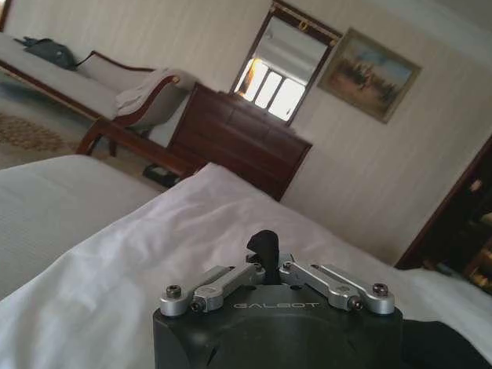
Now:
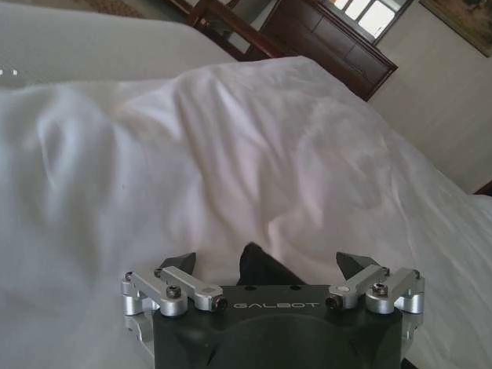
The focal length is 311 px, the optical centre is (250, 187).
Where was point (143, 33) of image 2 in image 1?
[3, 193]
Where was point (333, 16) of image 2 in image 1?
[244, 107]
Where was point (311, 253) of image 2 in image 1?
out of view
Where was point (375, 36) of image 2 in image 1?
[286, 119]
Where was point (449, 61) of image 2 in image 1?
[355, 131]
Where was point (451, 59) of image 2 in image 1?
[357, 129]
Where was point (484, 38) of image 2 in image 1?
[378, 108]
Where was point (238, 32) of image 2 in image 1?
[137, 154]
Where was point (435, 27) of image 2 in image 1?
[336, 104]
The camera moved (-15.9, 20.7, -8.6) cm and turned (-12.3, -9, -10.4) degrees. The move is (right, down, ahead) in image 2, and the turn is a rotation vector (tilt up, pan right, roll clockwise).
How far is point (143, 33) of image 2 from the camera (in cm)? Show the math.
Same point in image 1: (3, 193)
Lens distortion: small
Corrected for the turn = (3, 193) rotated by (12.3, 9, 10.4) degrees = (76, 91)
Disparity in x = 76 − 143 = -67 px
Pixels from centre = 76 − 250 = -174 px
Depth = (focal length × move right − pixels from centre × move ahead) ÷ disparity = (311 × (-15.9) − (-174) × (-8.6)) ÷ (-67) = (-4944.9 − 1496.4) ÷ (-67) = -6441.3 ÷ (-67) = 96.1 cm
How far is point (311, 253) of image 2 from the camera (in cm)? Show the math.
Same point in image 1: out of view, so can't triangulate
Estimated depth ≈ 28.1 cm
